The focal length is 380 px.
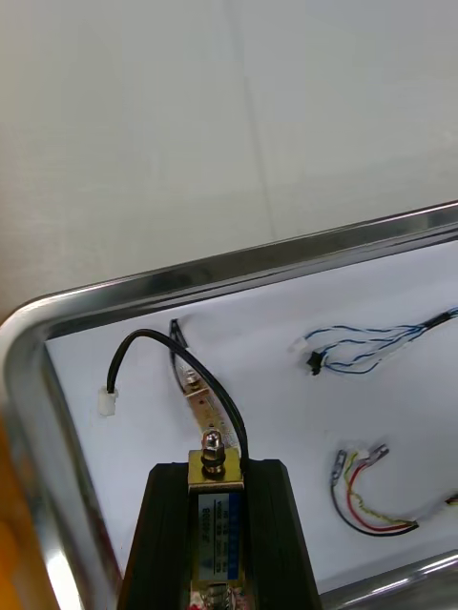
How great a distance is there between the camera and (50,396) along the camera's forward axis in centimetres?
19.4

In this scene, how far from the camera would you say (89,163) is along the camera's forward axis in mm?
192

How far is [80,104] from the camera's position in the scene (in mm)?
188

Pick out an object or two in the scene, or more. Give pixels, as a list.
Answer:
- curling black cable (143, 334)

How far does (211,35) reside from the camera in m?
0.193

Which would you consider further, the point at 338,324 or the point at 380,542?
the point at 380,542

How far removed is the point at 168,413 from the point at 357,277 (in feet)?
0.441

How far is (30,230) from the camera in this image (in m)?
0.192

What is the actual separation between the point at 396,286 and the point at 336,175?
0.075m

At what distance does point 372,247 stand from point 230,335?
9.0 cm

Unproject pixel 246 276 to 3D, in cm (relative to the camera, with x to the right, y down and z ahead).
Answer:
(1.3, -0.9, 18.6)

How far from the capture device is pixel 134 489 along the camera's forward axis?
21.5 centimetres

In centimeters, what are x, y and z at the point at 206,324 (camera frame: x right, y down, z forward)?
(-0.7, 1.6, 20.9)

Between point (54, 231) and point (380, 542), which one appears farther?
point (380, 542)

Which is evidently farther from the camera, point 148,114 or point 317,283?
point 317,283

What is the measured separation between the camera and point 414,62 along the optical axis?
0.211m

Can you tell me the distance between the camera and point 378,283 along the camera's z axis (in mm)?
222

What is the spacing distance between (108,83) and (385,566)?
1.122 feet
